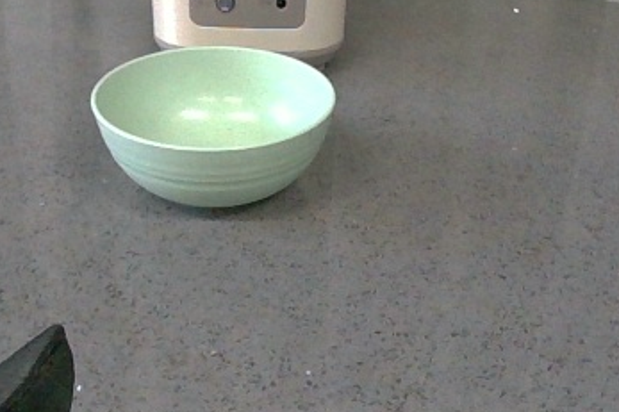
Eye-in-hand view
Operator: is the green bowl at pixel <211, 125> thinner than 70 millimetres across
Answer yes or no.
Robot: No.
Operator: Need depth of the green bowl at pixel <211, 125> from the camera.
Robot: About 460 millimetres from the camera.
